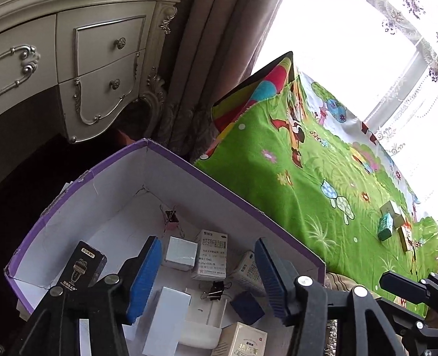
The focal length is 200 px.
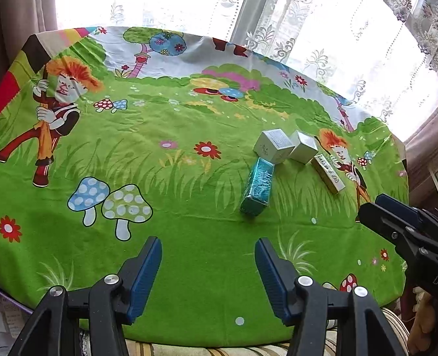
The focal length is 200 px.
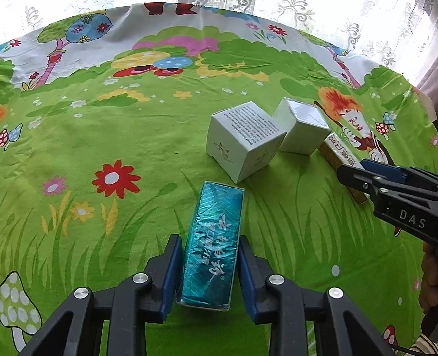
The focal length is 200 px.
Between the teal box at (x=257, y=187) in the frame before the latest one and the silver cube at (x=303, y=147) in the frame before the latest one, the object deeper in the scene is the silver cube.
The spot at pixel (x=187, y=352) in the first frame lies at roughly 19.0 cm from the camera.
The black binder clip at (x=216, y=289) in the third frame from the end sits 25.4 cm from the camera.
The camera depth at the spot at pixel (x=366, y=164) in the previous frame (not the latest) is 42.5 cm.
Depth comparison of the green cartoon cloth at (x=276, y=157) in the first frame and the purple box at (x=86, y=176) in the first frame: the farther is the green cartoon cloth.
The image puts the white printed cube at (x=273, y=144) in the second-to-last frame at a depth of 28.2 cm.
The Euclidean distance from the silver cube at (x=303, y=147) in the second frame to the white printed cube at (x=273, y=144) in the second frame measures 7.0 cm.
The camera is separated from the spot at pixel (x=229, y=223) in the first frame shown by 27.2 cm.
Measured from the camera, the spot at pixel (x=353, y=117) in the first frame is 61.6 cm away.
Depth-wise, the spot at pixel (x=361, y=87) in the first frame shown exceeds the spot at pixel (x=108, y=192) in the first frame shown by 35.3 cm.
